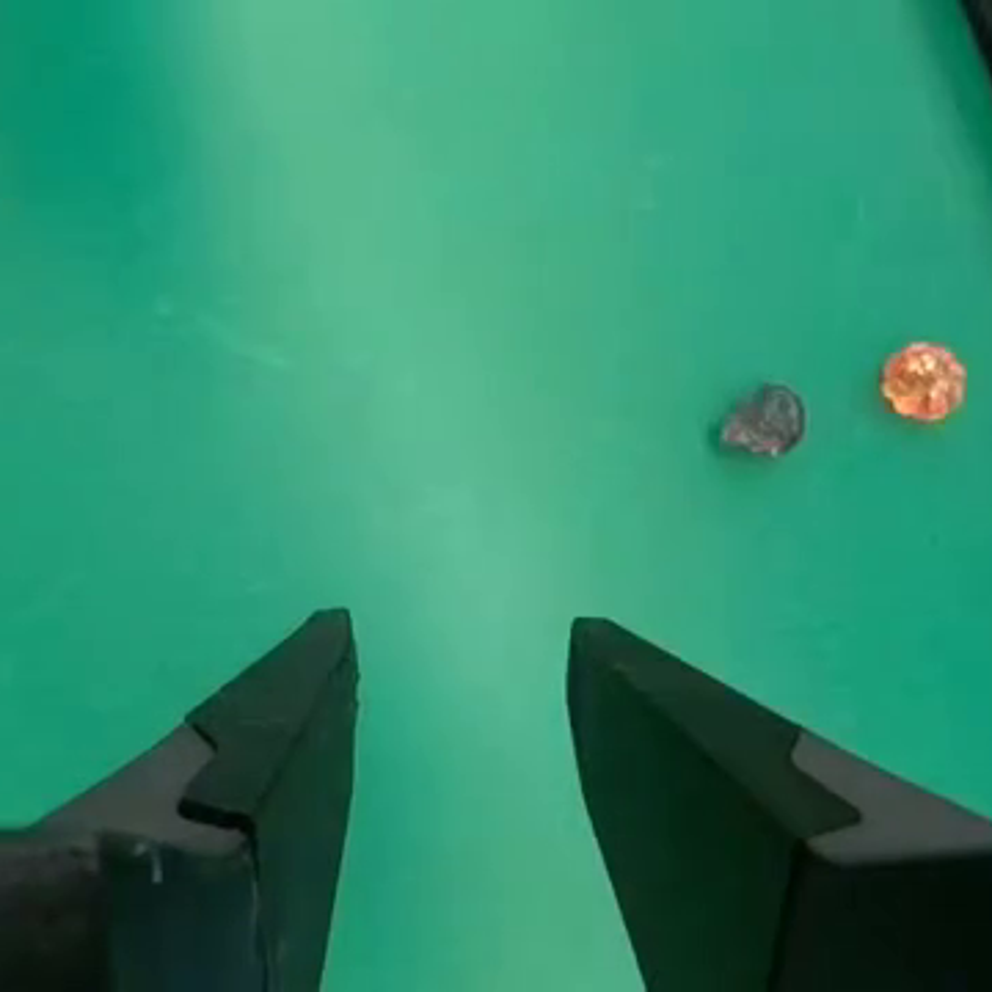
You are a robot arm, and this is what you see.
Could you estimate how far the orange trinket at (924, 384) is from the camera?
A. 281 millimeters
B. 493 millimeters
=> A. 281 millimeters
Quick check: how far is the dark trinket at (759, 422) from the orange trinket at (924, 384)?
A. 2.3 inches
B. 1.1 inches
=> A. 2.3 inches
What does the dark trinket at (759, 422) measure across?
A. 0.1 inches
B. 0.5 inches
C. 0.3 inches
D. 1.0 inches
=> D. 1.0 inches
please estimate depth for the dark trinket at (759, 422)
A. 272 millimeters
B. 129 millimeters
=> A. 272 millimeters
